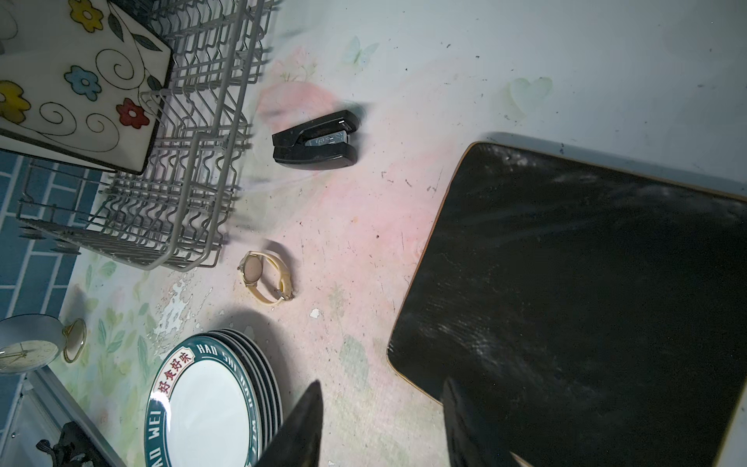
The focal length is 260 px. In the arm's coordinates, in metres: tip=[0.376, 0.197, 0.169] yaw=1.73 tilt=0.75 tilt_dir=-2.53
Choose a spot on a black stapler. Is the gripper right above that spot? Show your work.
Black stapler: pixel (312, 146)
Spot straight below the gripper: (440, 339)
Error right in the image ≈ -0.129 m
Error up in the image ≈ 0.182 m
Image right, in the arm's axes = (cos(yaw), sin(yaw)) = (cos(1.73), sin(1.73)) = (-0.159, 0.987)
Image up, in the arm's axes = (-sin(yaw), cos(yaw)) = (-0.987, -0.159)
Move = error right × image right + error up × image up = -0.129 × (-0.159, 0.987) + 0.182 × (-0.987, -0.159) = (-0.159, -0.156) m
Target = tip + move = (0.376, 0.197) + (-0.159, -0.156) = (0.217, 0.041) m
Distance to move = √((-0.159)² + (-0.156)²) = 0.223 m
Lined up (within 0.02 m)? 0.223 ≥ 0.02, so no
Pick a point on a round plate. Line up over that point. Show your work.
Round plate: pixel (203, 422)
Spot straight below the gripper: (440, 339)
Error right in the image ≈ -0.270 m
Error up in the image ≈ -0.101 m
Image right, in the arm's axes = (cos(yaw), sin(yaw)) = (cos(1.73), sin(1.73)) = (-0.159, 0.987)
Image up, in the arm's axes = (-sin(yaw), cos(yaw)) = (-0.987, -0.159)
Move = error right × image right + error up × image up = -0.270 × (-0.159, 0.987) + (-0.101) × (-0.987, -0.159) = (0.143, -0.250) m
Target = tip + move = (0.376, 0.197) + (0.143, -0.250) = (0.519, -0.053) m
Distance to move = √(0.143² + (-0.250)²) = 0.288 m
Lined up before moving (within 0.02 m)? 0.288 ≥ 0.02, so no
